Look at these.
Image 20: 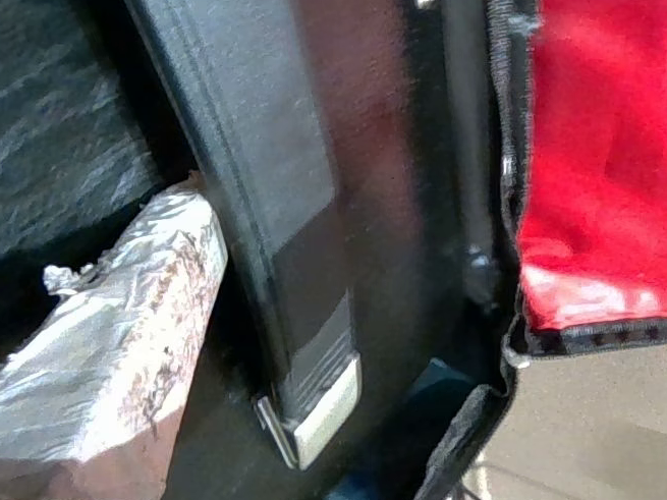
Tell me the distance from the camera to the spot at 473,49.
18.9 cm.
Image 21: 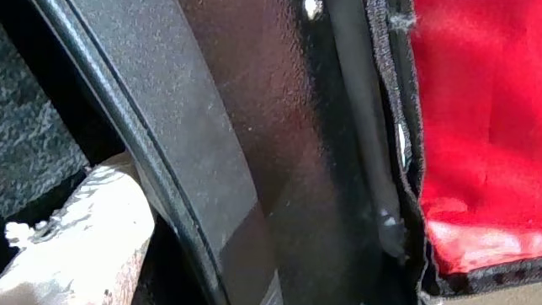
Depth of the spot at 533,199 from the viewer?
22.6 cm.
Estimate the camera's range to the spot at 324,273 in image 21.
20.8 cm.
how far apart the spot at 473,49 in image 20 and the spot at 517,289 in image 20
10.9 cm.
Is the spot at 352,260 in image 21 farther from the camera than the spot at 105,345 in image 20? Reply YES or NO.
YES.
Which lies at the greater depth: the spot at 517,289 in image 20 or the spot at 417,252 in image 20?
The spot at 517,289 in image 20.
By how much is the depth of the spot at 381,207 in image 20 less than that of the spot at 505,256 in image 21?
5.6 cm.
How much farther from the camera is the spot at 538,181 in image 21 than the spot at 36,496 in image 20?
15.4 cm.
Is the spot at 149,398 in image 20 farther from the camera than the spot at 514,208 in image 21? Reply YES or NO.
NO.
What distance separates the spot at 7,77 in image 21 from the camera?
10.6 cm.
